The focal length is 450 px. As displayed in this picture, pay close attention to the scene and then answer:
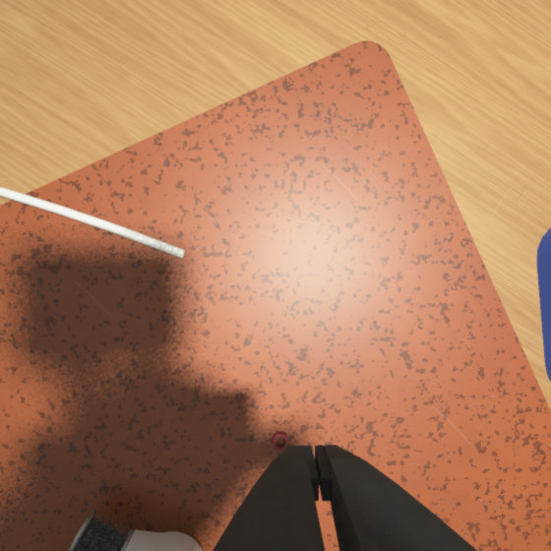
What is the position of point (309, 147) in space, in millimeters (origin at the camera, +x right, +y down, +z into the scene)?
(20, -77, 268)

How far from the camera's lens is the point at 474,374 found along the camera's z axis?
274 millimetres

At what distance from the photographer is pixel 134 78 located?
265 millimetres

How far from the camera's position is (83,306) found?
265mm

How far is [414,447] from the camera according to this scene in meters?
0.273

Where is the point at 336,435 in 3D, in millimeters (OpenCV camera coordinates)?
(37, 97, 271)

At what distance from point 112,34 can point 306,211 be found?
15.4 centimetres

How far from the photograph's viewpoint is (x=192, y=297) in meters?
0.267

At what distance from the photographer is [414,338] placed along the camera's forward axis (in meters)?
0.272

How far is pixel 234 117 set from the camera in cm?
26.7

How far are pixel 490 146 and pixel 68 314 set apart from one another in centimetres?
27.3

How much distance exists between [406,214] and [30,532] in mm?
294

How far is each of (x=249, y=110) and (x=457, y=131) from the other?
0.414 feet

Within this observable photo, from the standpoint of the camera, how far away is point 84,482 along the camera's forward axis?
267mm

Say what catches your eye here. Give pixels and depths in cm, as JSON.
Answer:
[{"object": "nut", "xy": [281, 446], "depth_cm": 26.7}]
